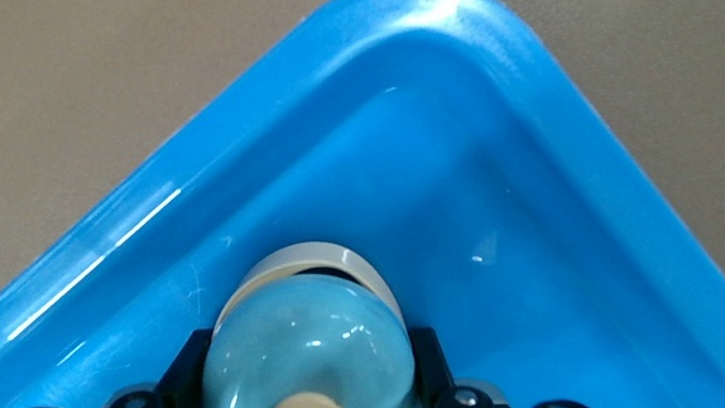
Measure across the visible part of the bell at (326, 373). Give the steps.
Real size: about 5.3 cm
Opposite edges: (203, 373), (414, 373)
Apparent size = 414 - 203 = 211 px
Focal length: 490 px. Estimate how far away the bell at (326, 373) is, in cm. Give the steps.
Depth = focal length * real size / apparent size = 490 * 5.3 / 211 = 12.3 cm
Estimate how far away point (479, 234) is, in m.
0.146
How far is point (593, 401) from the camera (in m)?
0.151
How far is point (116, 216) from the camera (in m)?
0.120
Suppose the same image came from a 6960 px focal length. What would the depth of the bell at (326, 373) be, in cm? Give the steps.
Depth = focal length * real size / apparent size = 6960 * 5.3 / 211 = 174.8 cm
